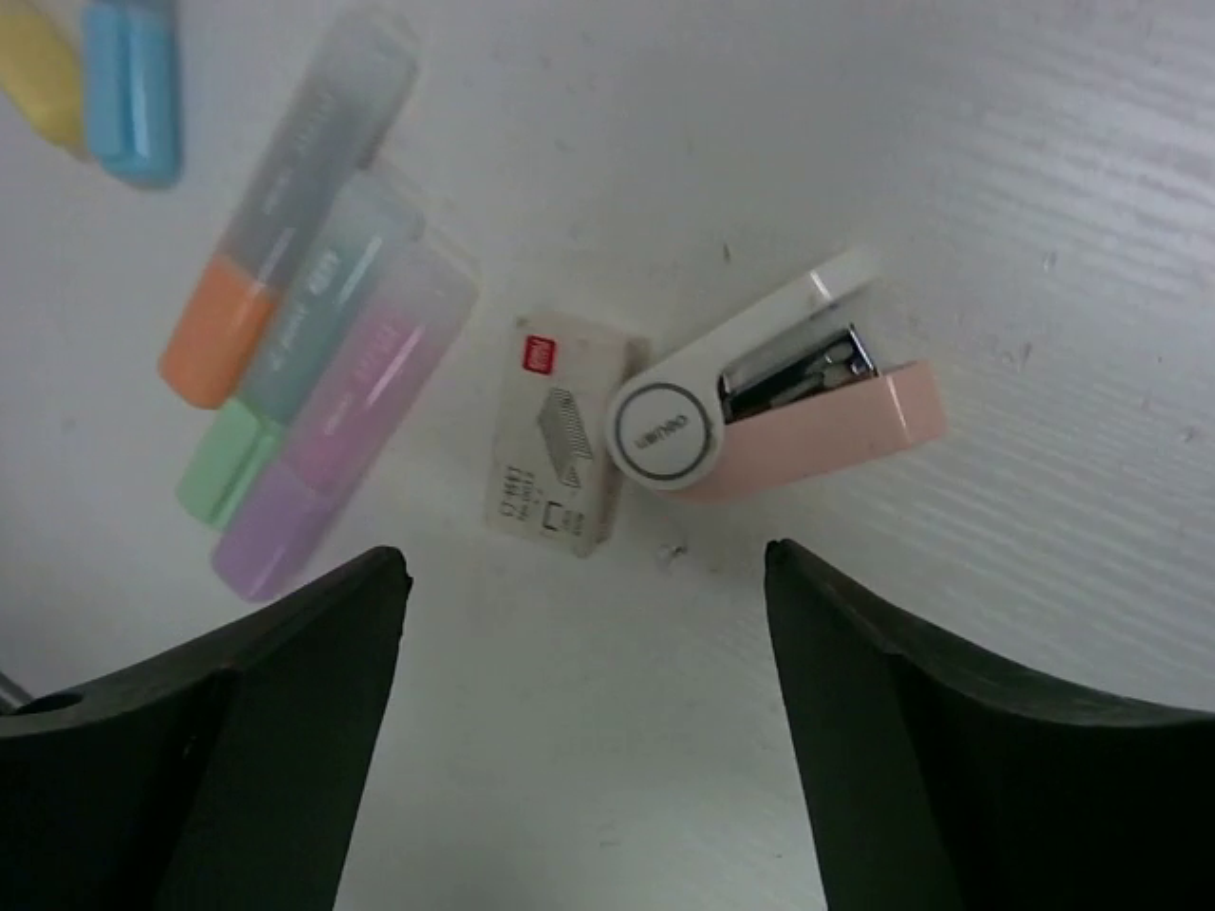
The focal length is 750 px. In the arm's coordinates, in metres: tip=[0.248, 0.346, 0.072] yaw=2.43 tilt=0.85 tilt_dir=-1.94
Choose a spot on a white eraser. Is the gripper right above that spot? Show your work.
White eraser: at (555, 479)
Going straight down, the gripper lands at: (653, 522)
Offset right in the picture ≈ -0.020 m
Offset up in the picture ≈ 0.012 m
Picture right, in the arm's axes = (cos(yaw), sin(yaw)) = (cos(2.43), sin(2.43)) = (-0.757, 0.653)
Picture up, in the arm's axes = (-sin(yaw), cos(yaw)) = (-0.653, -0.757)
Move = offset right × picture right + offset up × picture up = -0.020 × (-0.757, 0.653) + 0.012 × (-0.653, -0.757) = (0.007, -0.022) m
New position = tip + move = (0.248, 0.346) + (0.007, -0.022) = (0.255, 0.324) m
Length of the move = √(0.007² + (-0.022)²) = 0.023 m
Lined up (within 0.02 m)? 0.023 ≥ 0.02, so no
